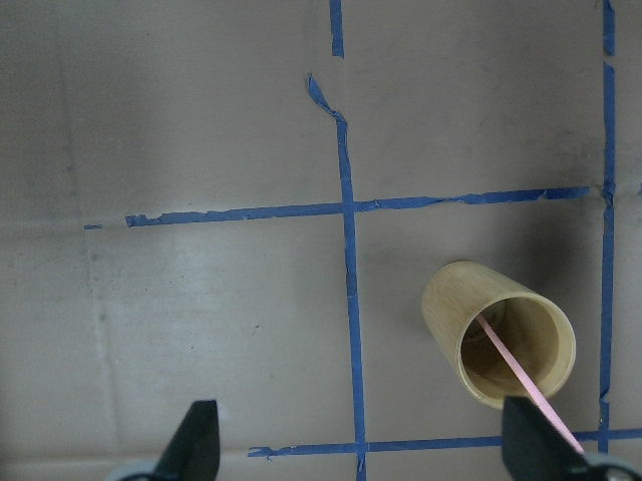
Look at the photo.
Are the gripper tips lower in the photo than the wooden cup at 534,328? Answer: Yes
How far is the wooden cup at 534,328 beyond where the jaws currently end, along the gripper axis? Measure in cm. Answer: Approximately 20.1 centimeters
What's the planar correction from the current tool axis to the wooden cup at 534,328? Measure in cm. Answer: 15.2 centimeters to the right; 2.9 centimeters down
